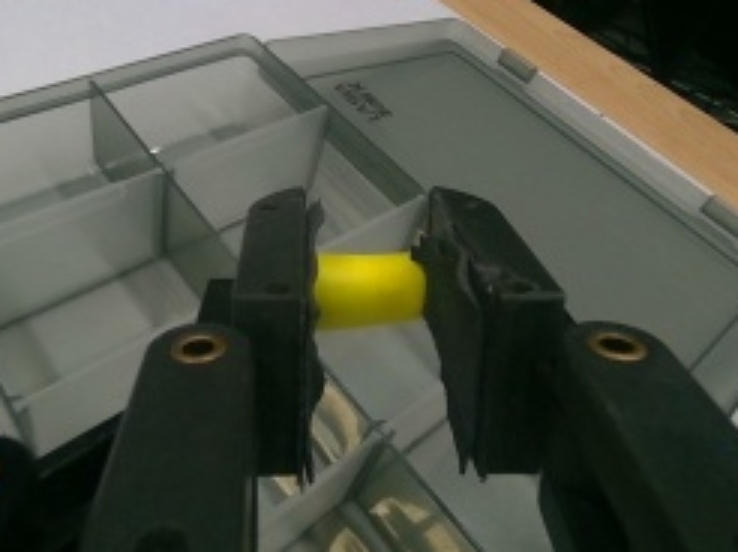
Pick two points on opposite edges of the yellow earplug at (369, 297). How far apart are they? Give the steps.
Real span ~ 1.0 cm
Opposite edges: (369, 253), (369, 325)
Apparent span = 325 - 253 = 72 px
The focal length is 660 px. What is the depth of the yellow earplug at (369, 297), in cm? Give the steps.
Depth = focal length * real span / apparent span = 660 * 1.0 / 72 = 9.2 cm
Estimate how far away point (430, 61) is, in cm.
31.2
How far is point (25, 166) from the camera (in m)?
0.216
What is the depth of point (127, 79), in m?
0.221
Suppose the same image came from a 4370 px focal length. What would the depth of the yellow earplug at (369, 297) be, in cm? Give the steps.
Depth = focal length * real span / apparent span = 4370 * 1.0 / 72 = 60.7 cm
